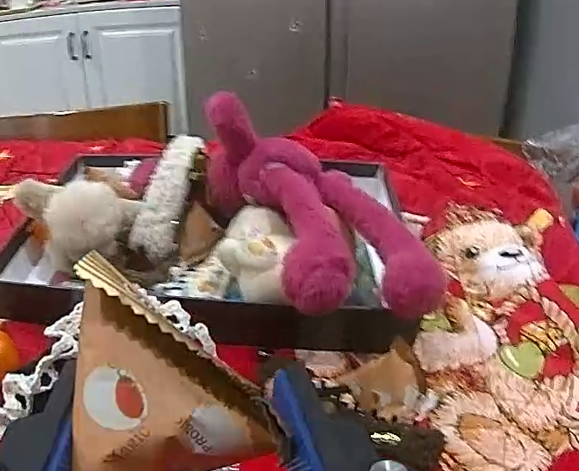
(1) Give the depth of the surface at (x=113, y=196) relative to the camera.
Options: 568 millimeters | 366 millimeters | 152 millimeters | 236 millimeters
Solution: 366 millimeters
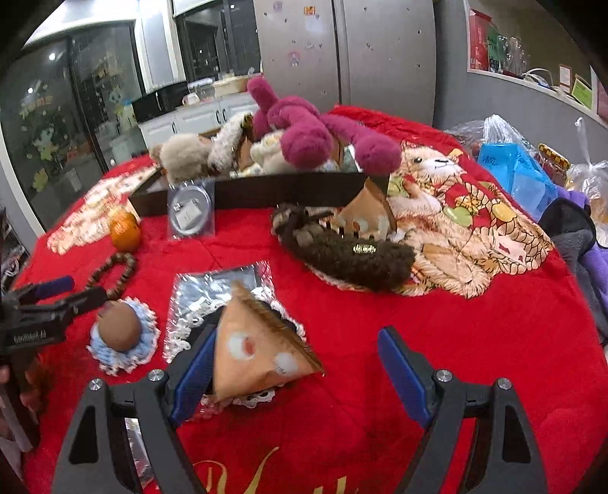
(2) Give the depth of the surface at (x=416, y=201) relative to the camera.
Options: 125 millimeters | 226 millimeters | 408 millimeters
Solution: 226 millimeters
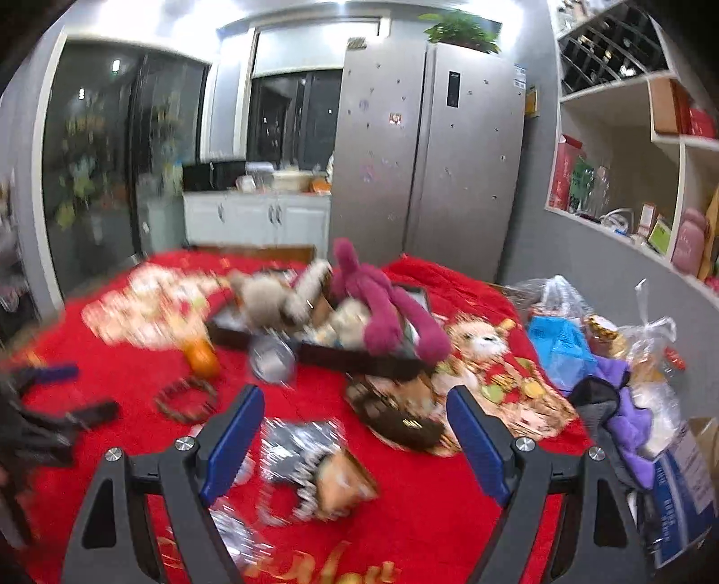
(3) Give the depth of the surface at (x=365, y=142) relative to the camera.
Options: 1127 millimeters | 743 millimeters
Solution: 1127 millimeters
